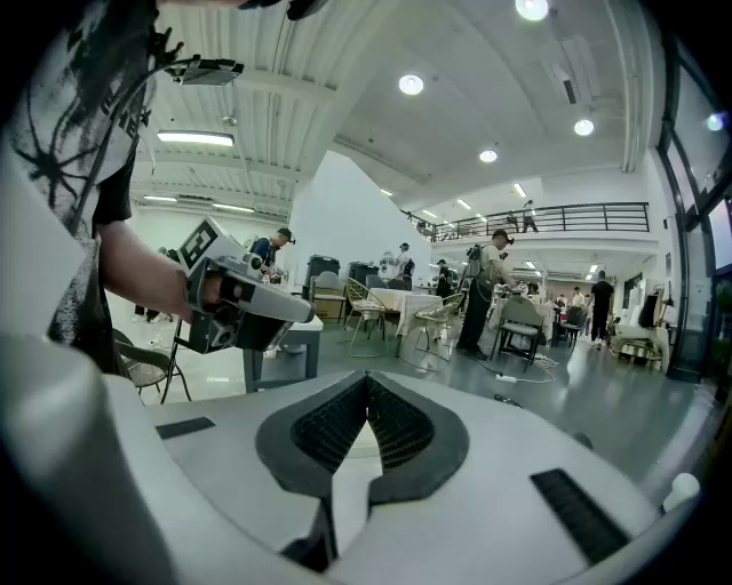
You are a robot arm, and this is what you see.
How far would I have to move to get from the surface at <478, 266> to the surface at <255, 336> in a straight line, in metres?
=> Close to 2.15 m.
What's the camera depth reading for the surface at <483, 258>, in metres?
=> I'd estimate 1.75 m.
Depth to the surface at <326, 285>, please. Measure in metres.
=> 2.59 m from the camera.
